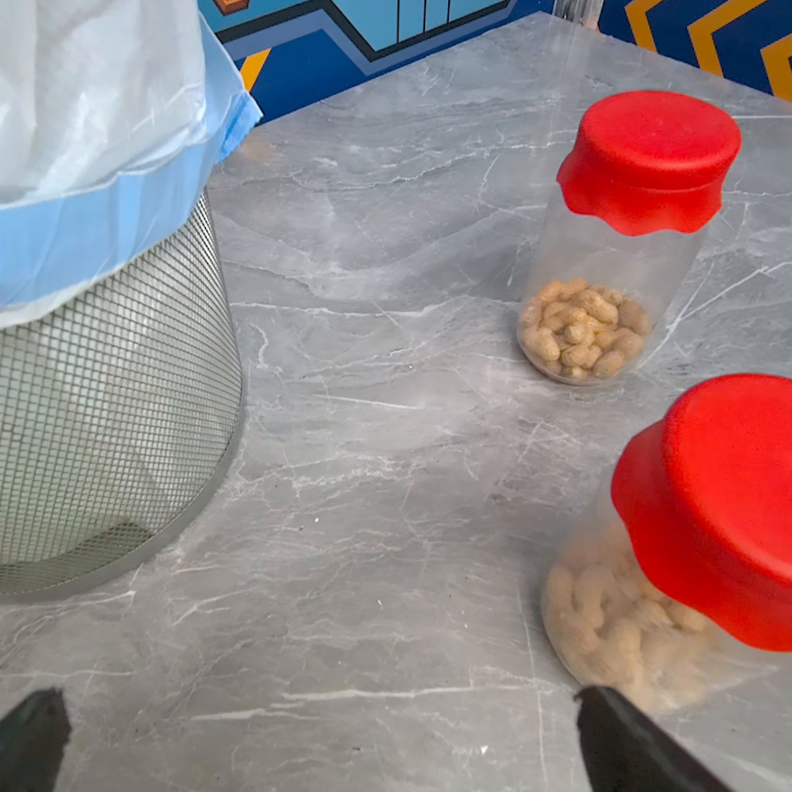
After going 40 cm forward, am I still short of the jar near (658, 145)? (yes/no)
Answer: No
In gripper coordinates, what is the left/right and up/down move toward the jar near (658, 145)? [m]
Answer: Right 0.143 m / up 0.080 m
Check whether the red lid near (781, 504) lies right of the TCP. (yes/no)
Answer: Yes
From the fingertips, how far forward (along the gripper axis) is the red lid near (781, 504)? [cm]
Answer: 5.2 cm
